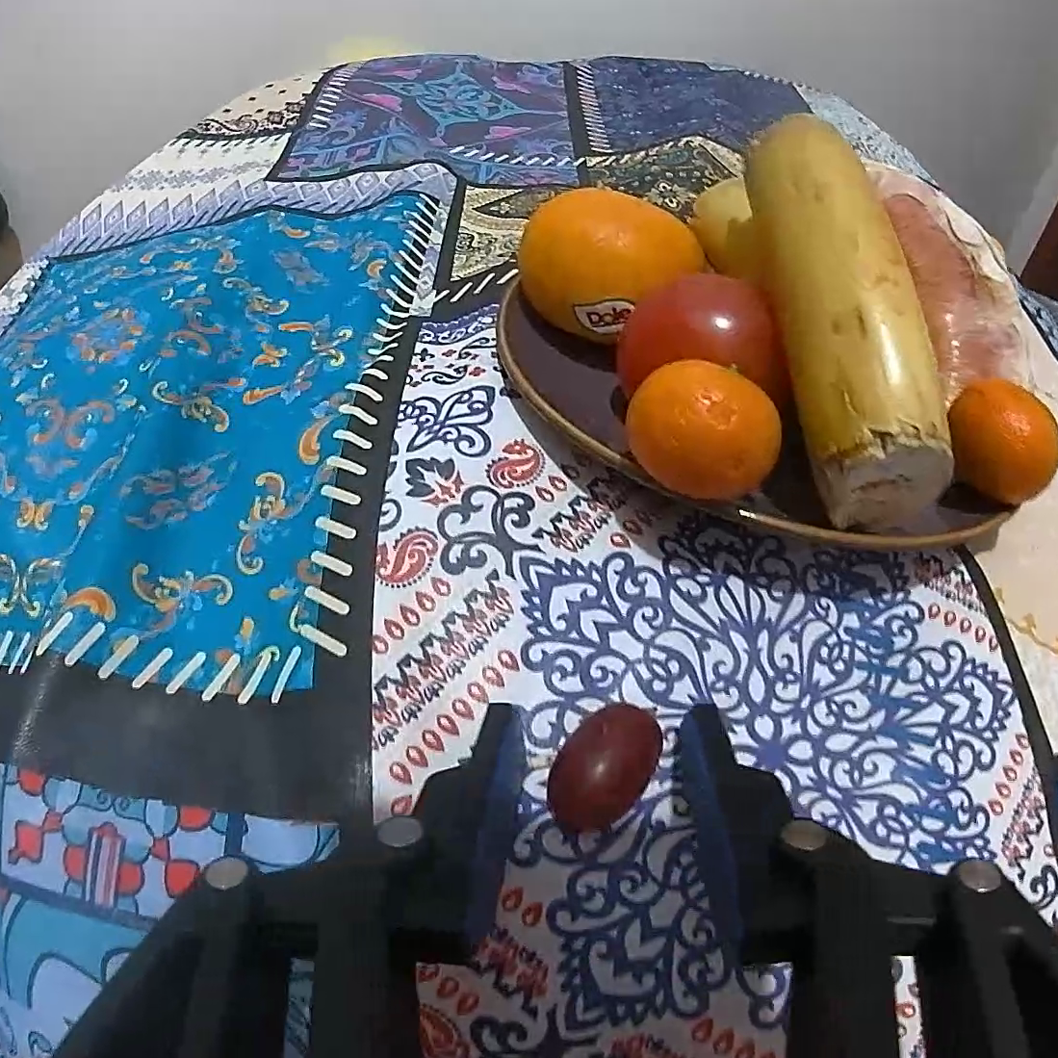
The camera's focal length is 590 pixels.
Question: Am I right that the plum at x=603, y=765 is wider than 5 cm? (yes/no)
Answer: No

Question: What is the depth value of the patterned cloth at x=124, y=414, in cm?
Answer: 13.8

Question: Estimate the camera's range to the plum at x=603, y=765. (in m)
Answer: 0.110

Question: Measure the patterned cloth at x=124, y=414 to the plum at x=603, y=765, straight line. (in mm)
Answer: 179

